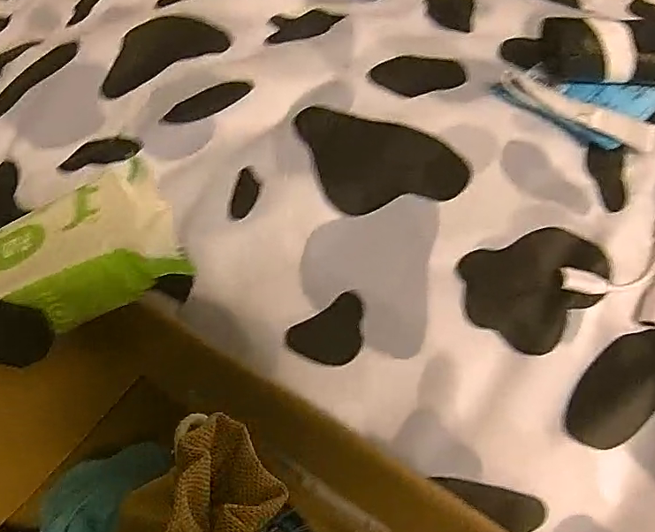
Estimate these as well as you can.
estimated depth of the pack located at x=75, y=251	175 millimeters.
the teal cloth located at x=85, y=517 depth (from camera)	286 millimeters.
the point at x=58, y=38 depth	492 millimeters.
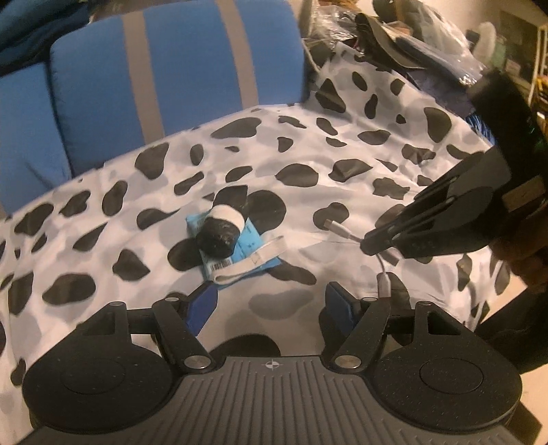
estimated depth of the white elastic strap located at x=251, y=262	267 millimeters.
the black plastic-bag roll located at x=221, y=230 depth (from camera)	257 millimeters.
the point at x=81, y=150 depth	385 millimeters.
